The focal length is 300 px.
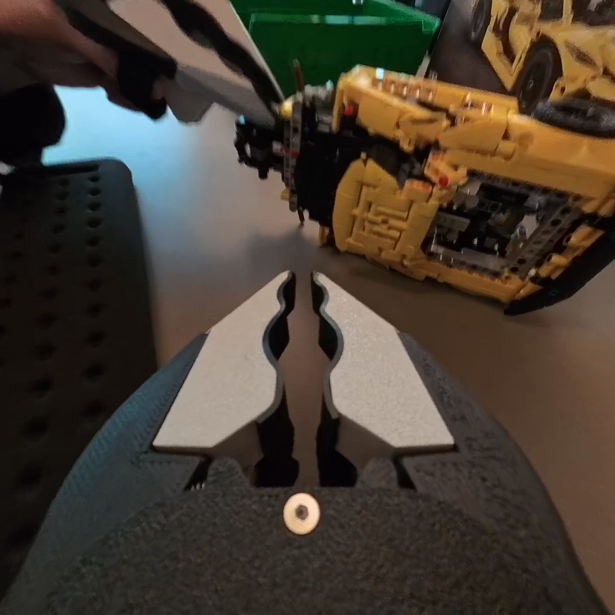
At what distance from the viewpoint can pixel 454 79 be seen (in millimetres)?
445

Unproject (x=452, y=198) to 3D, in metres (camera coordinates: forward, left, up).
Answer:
(0.182, -0.088, 0.066)

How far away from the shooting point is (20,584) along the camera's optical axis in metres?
0.045

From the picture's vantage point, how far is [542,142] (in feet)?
0.509

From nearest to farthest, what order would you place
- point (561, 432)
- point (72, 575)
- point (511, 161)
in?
point (72, 575), point (511, 161), point (561, 432)

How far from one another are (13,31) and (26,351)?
20.3cm

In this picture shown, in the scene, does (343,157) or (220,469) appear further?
(343,157)

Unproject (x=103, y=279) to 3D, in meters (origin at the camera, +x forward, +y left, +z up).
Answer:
(0.200, 0.137, 0.019)

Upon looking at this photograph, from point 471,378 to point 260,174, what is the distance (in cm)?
21.8

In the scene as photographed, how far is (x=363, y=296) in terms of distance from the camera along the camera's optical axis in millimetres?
237

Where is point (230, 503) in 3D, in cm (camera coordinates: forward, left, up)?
(5.1, 1.3, -3.3)

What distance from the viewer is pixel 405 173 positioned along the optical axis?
0.588 feet

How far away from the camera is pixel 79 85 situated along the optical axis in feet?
0.758

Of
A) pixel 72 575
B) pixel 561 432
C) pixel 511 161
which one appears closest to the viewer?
pixel 72 575

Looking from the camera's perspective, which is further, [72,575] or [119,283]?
[119,283]

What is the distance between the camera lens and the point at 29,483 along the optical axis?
12.7cm

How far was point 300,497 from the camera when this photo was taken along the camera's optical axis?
0.171 feet

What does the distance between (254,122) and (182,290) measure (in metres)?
0.131

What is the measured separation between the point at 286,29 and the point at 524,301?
1.329 ft

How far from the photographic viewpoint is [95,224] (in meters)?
0.236

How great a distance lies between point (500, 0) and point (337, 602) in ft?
1.920

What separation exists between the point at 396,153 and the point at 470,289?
12.3 centimetres
